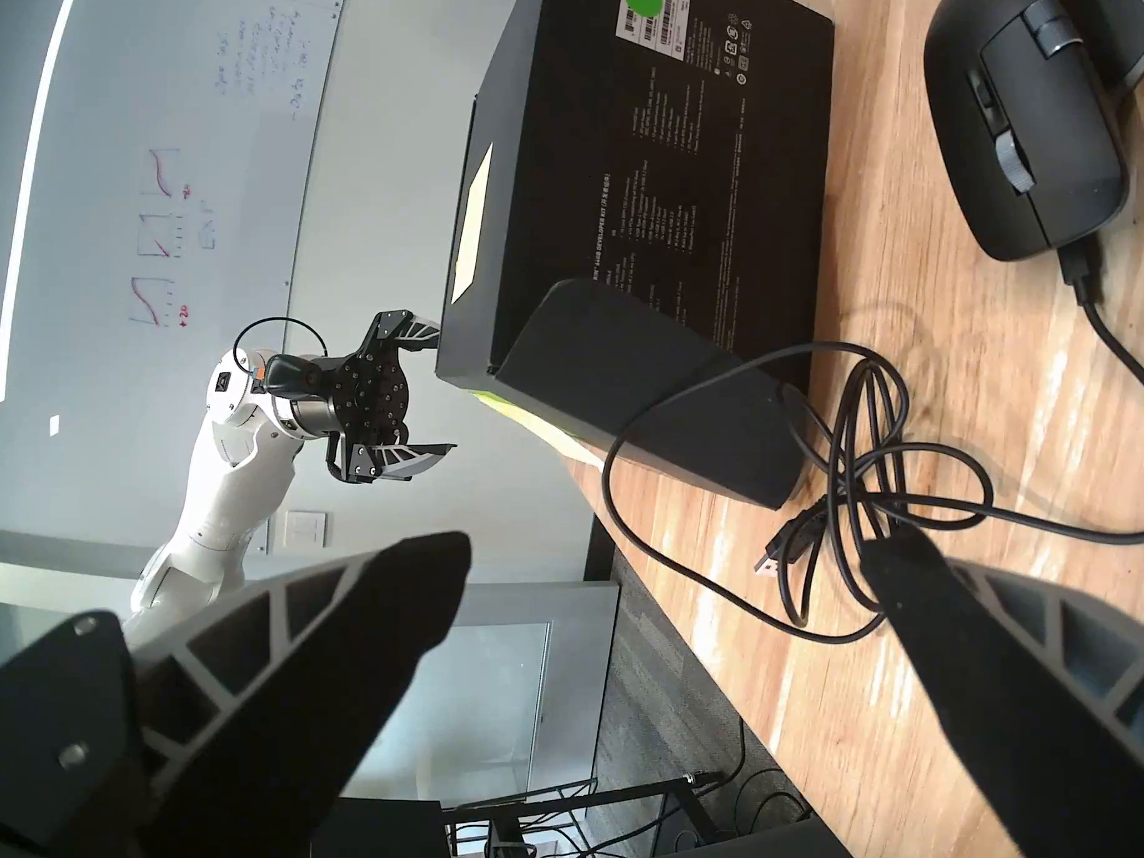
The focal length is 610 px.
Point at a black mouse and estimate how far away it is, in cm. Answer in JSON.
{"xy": [1044, 32], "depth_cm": 15.5}
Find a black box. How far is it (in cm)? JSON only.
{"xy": [649, 123], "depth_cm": 26.0}
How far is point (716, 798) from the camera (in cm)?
158.1
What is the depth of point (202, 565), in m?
0.594
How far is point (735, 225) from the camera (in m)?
0.280
